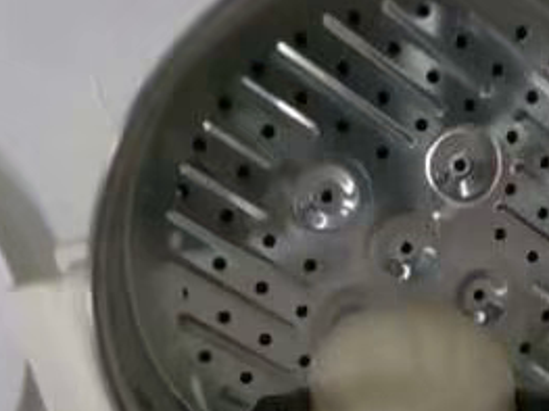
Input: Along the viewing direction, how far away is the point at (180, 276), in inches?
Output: Close to 13.6 in.
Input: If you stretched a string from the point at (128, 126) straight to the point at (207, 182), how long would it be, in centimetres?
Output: Just about 7.7 cm.
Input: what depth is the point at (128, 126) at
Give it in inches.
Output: Estimated at 10.7 in.
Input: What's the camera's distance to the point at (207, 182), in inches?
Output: The depth is 13.5 in.
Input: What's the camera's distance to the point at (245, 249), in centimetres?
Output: Looks like 34.8 cm.
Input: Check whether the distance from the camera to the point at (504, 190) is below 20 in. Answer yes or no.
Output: yes
